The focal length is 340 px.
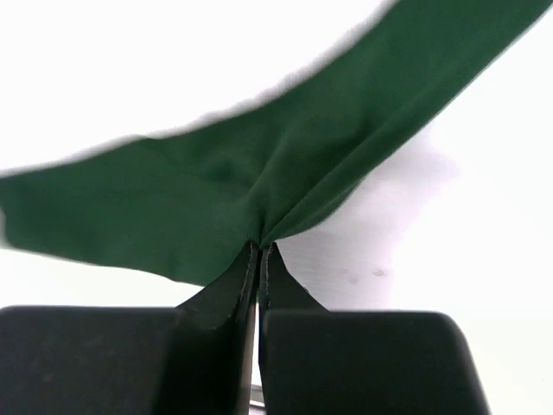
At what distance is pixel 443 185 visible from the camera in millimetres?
181

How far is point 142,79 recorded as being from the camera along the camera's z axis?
0.189 meters

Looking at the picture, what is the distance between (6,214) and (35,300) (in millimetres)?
78

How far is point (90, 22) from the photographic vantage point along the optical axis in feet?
0.601

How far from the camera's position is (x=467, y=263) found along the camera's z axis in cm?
19.3

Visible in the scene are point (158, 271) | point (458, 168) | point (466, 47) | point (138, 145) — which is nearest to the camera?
point (466, 47)

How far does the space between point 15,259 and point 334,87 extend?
25.9 centimetres

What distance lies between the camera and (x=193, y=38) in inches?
6.97

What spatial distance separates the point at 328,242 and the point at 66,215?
17.2 cm

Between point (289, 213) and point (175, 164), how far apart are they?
3.04 inches

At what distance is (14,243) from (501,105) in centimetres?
30.8

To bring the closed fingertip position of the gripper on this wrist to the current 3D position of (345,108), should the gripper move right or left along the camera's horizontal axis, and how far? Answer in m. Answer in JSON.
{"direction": "right", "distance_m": 0.041}

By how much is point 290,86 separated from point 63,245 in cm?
18.4

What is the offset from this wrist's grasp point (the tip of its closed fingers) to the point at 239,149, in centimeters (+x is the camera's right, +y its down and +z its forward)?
(-1.4, -5.2, 4.0)

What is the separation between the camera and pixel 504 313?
0.200 m

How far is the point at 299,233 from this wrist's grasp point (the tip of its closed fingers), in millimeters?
55

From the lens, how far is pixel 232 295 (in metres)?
0.087

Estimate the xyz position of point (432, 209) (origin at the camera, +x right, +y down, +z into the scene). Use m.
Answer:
(0.086, -0.002, 0.186)

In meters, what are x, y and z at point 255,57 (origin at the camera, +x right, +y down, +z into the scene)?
(-0.011, -0.081, 0.175)

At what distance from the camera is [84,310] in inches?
1.33

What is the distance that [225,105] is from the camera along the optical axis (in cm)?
18.6

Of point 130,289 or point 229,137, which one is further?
point 130,289

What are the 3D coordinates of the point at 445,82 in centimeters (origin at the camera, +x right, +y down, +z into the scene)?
(8.1, -6.2, 16.1)

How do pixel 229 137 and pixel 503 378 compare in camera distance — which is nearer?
pixel 229 137

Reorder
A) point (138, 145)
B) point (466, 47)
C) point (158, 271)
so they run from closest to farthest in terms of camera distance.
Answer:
point (466, 47) < point (138, 145) < point (158, 271)

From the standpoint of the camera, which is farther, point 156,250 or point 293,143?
point 156,250

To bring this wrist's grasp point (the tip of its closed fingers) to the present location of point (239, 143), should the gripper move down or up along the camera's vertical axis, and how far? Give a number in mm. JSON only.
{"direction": "up", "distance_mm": 55}
